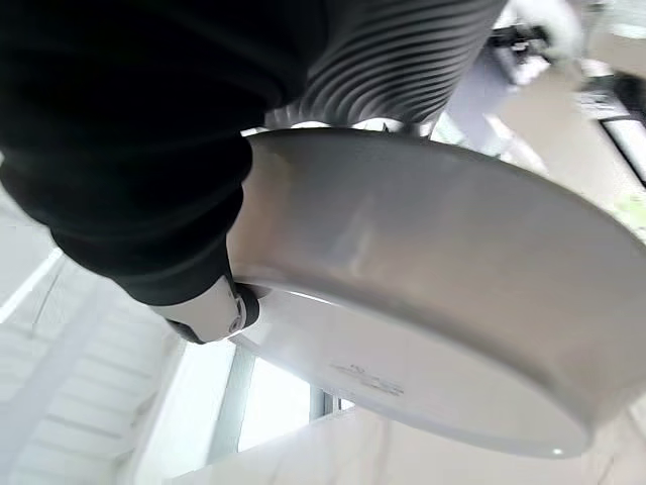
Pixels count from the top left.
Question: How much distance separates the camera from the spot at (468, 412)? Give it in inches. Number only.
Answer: 6.2

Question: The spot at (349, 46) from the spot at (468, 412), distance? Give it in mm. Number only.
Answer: 164

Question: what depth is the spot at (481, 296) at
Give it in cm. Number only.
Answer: 8.6

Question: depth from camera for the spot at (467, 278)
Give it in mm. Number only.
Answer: 85

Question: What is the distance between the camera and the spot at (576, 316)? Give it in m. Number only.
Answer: 0.084

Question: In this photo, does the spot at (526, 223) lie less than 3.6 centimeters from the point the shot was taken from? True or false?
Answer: False.

